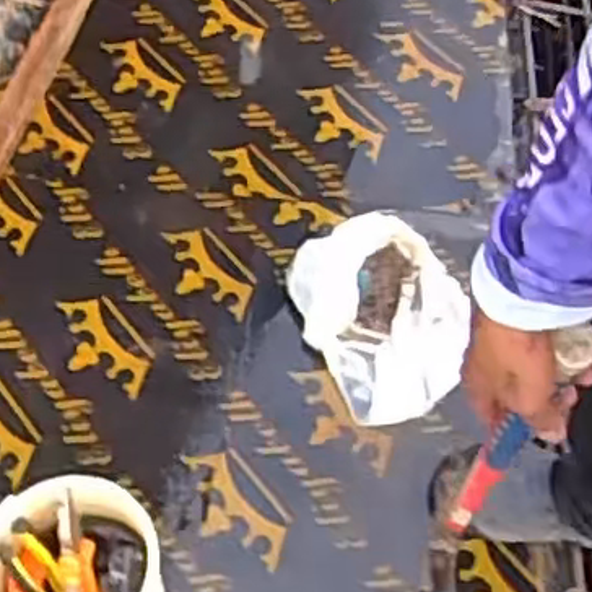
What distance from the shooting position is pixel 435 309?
134.4 cm

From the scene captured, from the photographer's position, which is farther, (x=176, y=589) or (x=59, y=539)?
(x=176, y=589)

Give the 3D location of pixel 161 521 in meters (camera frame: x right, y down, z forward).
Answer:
(-0.164, 0.271, 1.226)

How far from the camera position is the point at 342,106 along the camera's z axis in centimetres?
154.0

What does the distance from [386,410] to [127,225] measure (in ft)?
1.482

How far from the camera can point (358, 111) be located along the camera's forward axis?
1.541 meters

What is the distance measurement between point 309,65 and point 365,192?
0.255 m

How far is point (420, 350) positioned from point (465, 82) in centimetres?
49.5

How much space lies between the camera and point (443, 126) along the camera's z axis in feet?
5.033

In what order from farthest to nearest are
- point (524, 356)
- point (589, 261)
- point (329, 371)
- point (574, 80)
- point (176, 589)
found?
1. point (329, 371)
2. point (176, 589)
3. point (524, 356)
4. point (589, 261)
5. point (574, 80)

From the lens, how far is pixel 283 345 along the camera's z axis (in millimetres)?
1337

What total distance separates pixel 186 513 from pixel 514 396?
2.380 feet

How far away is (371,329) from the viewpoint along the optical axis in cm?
134.9

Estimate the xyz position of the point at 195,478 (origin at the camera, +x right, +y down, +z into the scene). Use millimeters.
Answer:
(-125, 224, 1249)

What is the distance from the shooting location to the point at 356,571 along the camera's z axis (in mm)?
1220

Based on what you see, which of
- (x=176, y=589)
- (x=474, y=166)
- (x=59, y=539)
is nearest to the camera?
(x=59, y=539)

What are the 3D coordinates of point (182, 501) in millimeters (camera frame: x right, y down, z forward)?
(-139, 249, 1236)

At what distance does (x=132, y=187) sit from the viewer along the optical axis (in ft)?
4.768

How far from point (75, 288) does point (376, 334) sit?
41.8cm

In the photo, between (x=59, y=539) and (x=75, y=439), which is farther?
(x=75, y=439)

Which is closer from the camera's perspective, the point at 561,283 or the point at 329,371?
the point at 561,283

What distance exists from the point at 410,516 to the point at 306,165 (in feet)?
1.756

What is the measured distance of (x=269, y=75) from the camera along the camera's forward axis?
5.142ft
